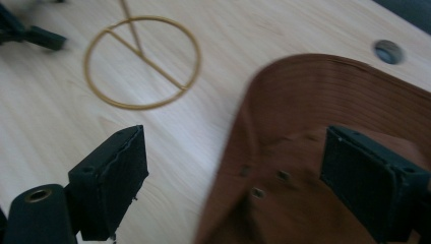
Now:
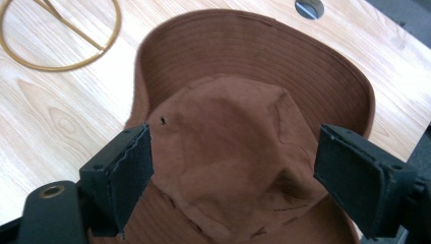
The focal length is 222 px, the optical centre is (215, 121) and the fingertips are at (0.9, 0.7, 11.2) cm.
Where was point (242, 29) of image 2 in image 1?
[335, 74]
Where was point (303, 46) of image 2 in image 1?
[400, 92]
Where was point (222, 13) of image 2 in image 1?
[318, 58]
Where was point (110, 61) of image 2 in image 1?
[191, 101]
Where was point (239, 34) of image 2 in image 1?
[331, 78]
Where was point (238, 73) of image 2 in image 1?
[328, 120]
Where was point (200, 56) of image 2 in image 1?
[293, 100]
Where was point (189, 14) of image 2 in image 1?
[288, 58]
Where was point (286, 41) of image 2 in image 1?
[380, 87]
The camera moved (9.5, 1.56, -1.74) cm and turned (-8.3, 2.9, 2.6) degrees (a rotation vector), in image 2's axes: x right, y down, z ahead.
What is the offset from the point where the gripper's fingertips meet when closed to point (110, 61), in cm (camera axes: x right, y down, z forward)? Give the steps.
Match in image 1: (191, 101)
Lens distortion: small
With the camera's turn undone = (191, 101) rotated by (8.3, -2.9, -2.6) degrees = (177, 69)
Disparity in x = 177 − 110 = 67 px
Pixels from centre = 177 − 215 = -38 px
Depth = (focal length × move right − pixels from centre × move ahead) / disparity = (222 × 9.5 − (-38) × (-1.74)) / 67 = (2109 − 66.12) / 67 = 2042.88 / 67 = 30.5 cm
Right of the camera = (x − centre x) × depth / focal length = (110 − 215) × 30.5 / 222 = -14.4 cm
Down from the camera = (y − centre y) × depth / focal length = (61 − 121) × 30.5 / 222 = -8.2 cm
Offset = (right, down, depth) − fingertips = (-14.4, -8.2, 30.5) − (0.9, 0.7, 11.2) = (-15.3, -8.9, 19.3) cm
Between the fingers? no
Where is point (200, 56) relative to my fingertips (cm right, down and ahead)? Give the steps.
Match in image 1: (293, 100)
Lens distortion: small
With the camera's turn undone = (293, 100) rotated by (8.3, -2.9, -2.6) degrees = (281, 64)
Disparity in x = 281 − 200 = 81 px
Pixels from centre = 281 − 215 = 66 px
Depth = (focal length × move right − pixels from centre × move ahead) / disparity = (222 × 9.5 − 66 × (-1.74)) / 81 = (2109 − (-114.84)) / 81 = 2223.84 / 81 = 27.5 cm
Right of the camera = (x − centre x) × depth / focal length = (200 − 215) × 27.5 / 222 = -1.9 cm
Down from the camera = (y − centre y) × depth / focal length = (56 − 121) × 27.5 / 222 = -8.1 cm
Offset = (right, down, depth) − fingertips = (-1.9, -8.1, 27.5) − (0.9, 0.7, 11.2) = (-2.8, -8.8, 16.3) cm
Between the fingers? no
